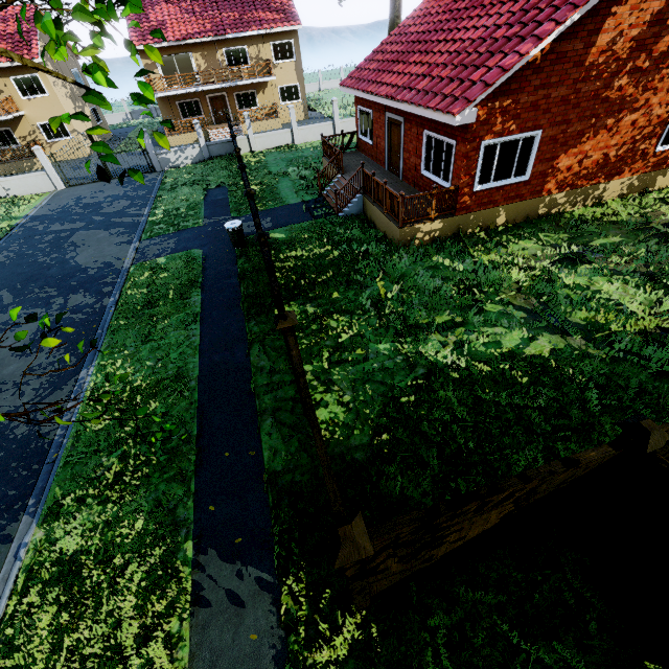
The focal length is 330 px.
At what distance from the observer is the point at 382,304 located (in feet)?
29.6

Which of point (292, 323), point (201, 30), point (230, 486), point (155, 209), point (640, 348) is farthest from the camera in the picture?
point (201, 30)

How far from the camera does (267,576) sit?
4.83m

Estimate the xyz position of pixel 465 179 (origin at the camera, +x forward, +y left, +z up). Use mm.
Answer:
(10297, -4038, 4778)

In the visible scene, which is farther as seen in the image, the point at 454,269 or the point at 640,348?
the point at 454,269

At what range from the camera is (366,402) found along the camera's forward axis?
679 centimetres

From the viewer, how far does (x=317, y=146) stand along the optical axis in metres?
23.2

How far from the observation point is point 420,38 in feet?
42.3

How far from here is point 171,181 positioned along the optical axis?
20.6 metres

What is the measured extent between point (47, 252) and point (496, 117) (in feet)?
59.1

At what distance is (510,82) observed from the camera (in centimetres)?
890

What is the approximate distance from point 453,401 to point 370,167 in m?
13.0

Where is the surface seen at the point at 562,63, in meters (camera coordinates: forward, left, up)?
(8.96, -6.12, 7.27)

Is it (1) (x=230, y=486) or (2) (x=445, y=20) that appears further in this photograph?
(2) (x=445, y=20)

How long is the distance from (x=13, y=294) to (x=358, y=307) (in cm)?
1266

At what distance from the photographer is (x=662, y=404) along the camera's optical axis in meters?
5.97

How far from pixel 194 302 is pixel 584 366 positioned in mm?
10205

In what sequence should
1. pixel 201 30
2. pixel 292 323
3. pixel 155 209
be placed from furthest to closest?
1. pixel 201 30
2. pixel 155 209
3. pixel 292 323

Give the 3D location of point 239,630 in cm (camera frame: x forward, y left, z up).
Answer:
(441, 125, -391)

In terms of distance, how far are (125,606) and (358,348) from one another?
5914mm

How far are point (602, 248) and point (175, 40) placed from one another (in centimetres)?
3321

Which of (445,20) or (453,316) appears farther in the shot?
(445,20)

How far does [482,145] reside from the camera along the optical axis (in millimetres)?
9750
